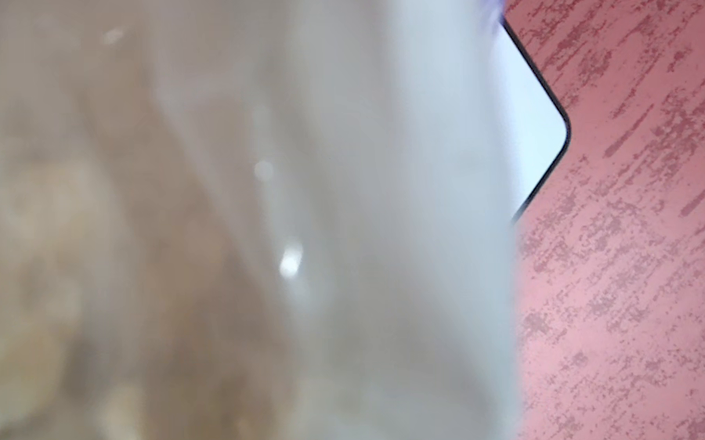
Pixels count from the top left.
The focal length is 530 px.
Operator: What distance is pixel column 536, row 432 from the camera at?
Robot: Roughly 64.1cm from the viewpoint.
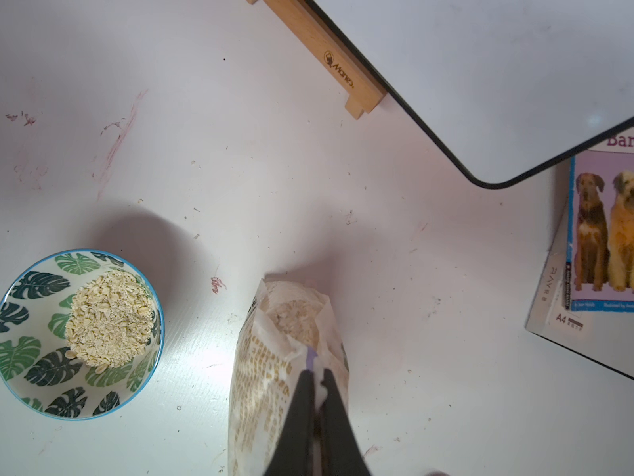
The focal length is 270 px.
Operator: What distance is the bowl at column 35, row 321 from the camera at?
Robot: Roughly 21.7cm from the viewpoint.
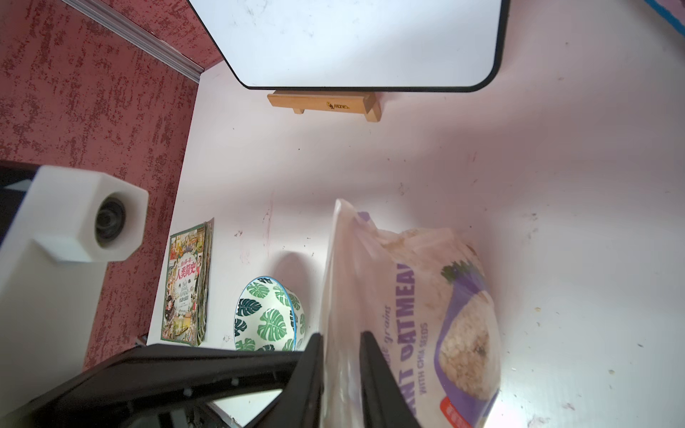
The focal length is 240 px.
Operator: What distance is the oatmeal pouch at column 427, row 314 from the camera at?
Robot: Roughly 12.7cm from the viewpoint.
